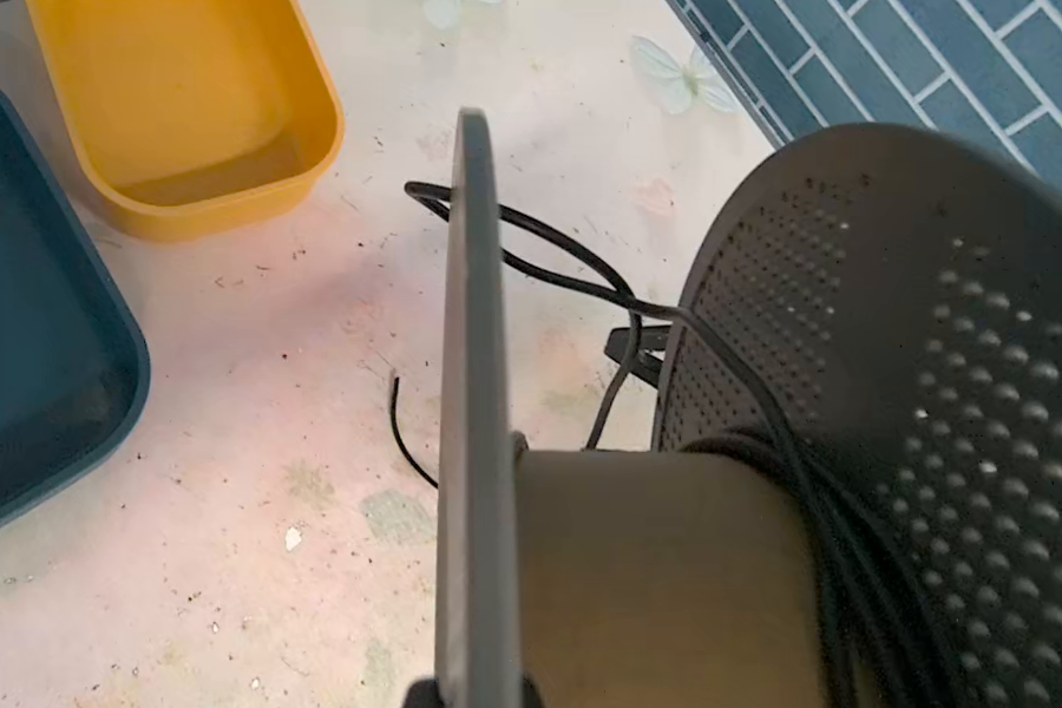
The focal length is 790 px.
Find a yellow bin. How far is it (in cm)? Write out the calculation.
Location: (184, 66)
Edge pixels: (53, 87), (297, 5)
Apparent span = sqrt((297 - 53)^2 + (87 - 5)^2) = 257 px
True span ≈ 17.1 cm
Distance from the camera = focal length * true span / apparent span = 790 * 17.1 / 257 = 52.6 cm
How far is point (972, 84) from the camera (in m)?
0.651
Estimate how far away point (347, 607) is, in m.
0.470
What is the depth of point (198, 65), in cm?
57.8
